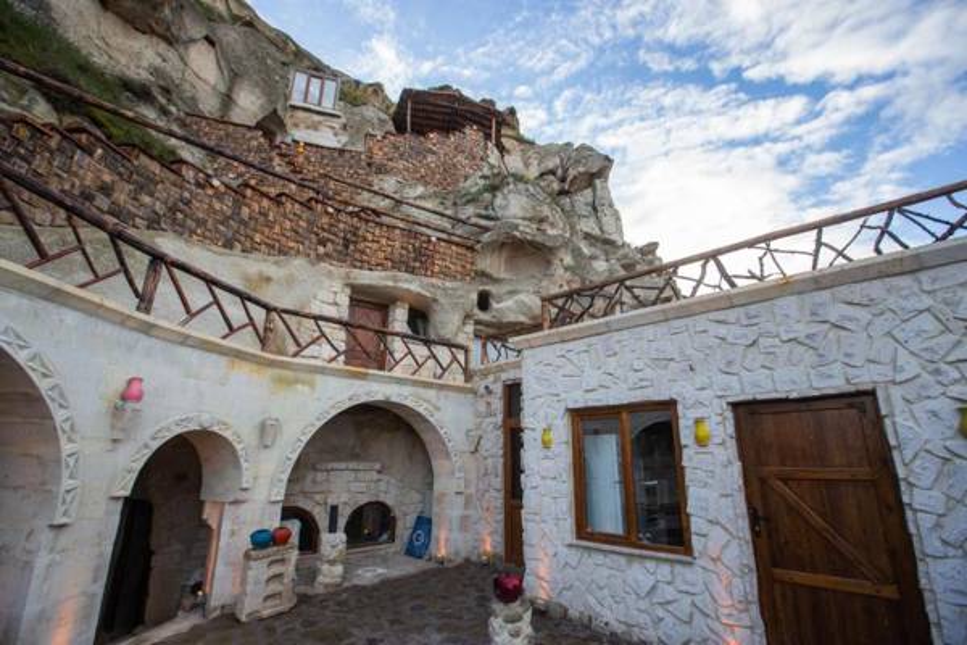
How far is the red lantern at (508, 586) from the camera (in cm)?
337.7
